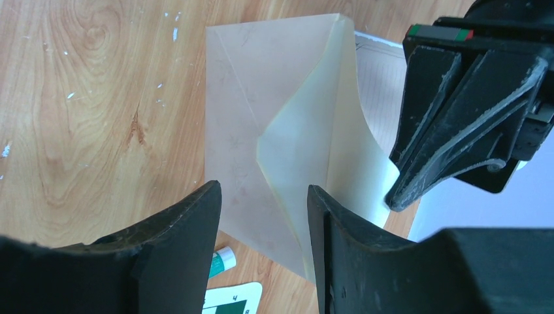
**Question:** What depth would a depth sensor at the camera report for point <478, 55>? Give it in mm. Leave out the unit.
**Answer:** 122

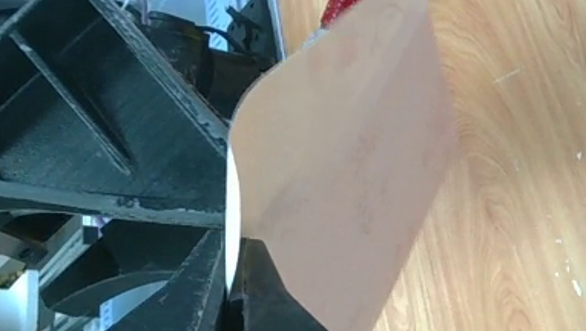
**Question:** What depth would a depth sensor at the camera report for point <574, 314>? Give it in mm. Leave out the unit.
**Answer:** 352

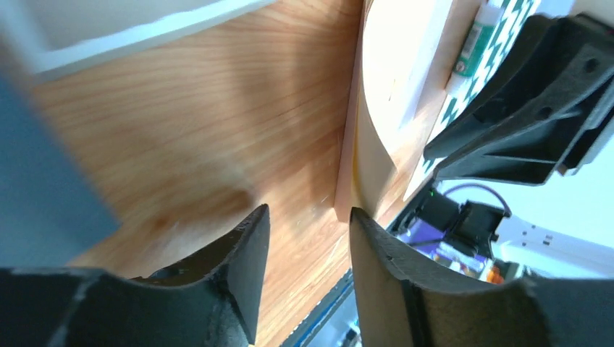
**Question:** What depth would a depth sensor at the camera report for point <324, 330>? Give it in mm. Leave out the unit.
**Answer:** 506

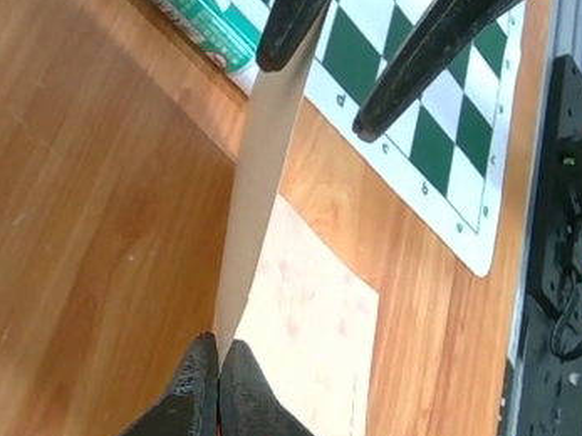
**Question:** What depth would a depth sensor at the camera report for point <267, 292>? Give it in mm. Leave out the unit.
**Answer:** 273

